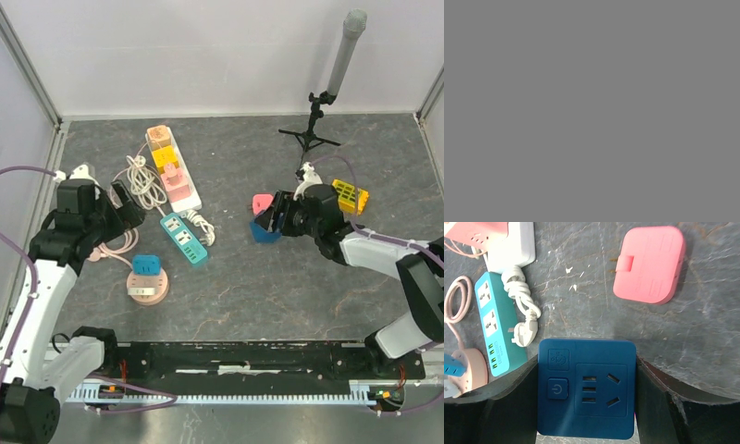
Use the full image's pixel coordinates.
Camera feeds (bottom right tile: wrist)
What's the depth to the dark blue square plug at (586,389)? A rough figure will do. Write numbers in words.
five inches
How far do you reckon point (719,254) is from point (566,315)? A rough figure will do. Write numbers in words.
seven inches
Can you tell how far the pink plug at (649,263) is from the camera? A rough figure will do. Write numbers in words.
seven inches
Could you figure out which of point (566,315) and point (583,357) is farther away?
point (566,315)
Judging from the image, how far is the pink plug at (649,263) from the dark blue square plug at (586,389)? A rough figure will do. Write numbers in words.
five inches
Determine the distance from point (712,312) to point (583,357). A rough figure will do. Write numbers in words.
five inches
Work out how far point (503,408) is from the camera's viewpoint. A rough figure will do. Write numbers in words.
three inches
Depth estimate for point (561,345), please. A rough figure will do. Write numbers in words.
five inches
